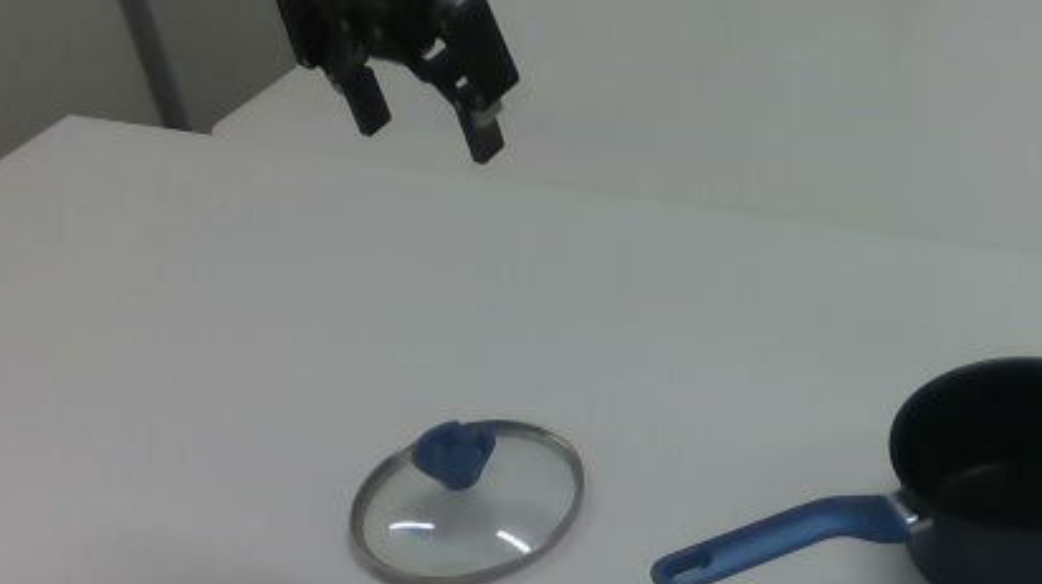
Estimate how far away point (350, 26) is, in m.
0.839
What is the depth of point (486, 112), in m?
0.854
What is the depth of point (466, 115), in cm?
84.7
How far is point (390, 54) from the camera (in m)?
0.848
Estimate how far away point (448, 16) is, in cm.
79.6
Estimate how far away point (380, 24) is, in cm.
82.4
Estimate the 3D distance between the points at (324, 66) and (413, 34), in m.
0.101
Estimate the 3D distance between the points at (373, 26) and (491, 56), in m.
0.066
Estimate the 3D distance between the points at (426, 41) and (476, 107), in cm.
4.5
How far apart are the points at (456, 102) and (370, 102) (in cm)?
9.7
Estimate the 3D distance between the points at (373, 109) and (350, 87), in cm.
2.4
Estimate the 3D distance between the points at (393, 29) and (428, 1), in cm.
2.7
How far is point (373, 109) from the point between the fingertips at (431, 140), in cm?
4.5
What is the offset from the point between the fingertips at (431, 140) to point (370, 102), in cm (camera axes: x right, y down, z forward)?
-3.8, -2.4, 1.3
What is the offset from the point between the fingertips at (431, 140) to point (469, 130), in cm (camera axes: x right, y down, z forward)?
2.9, -0.1, -4.8
